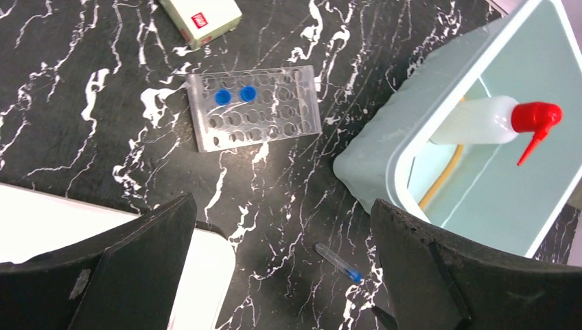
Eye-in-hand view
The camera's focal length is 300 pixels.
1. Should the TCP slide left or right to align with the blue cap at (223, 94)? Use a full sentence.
Relative to the gripper, the blue cap at (223, 94) is on the left.
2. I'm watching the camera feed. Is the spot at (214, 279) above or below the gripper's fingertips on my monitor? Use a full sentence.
The spot at (214, 279) appears below the gripper's fingertips in the picture.
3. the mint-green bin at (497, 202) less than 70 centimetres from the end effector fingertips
yes
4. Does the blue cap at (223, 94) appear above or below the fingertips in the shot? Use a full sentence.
In the shot, the blue cap at (223, 94) is above the fingertips.
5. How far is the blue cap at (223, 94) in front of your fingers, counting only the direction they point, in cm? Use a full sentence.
To be level with the blue cap at (223, 94), the gripper must still advance 12 centimetres.
